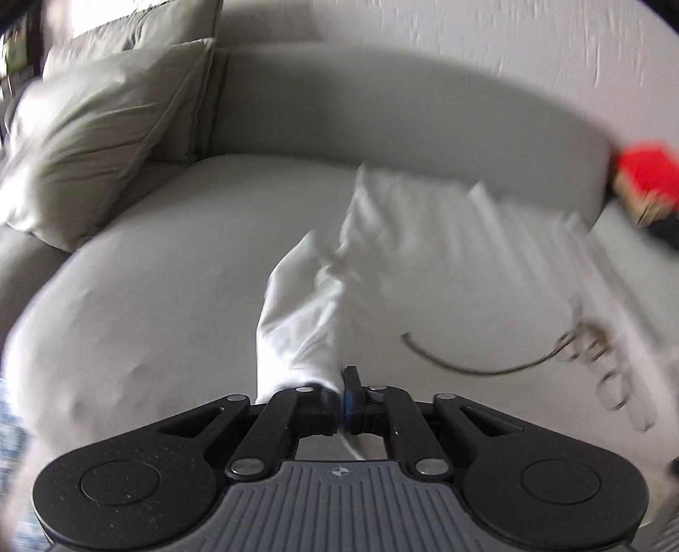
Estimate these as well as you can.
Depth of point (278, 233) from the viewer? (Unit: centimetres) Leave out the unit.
37.3
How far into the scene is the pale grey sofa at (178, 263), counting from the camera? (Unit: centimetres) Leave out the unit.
31.6
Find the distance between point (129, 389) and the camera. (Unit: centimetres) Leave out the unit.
19.7
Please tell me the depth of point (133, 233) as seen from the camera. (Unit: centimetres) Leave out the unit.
35.5
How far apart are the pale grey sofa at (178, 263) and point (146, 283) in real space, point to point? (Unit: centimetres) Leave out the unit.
4.4
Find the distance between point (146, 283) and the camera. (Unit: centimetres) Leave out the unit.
28.7
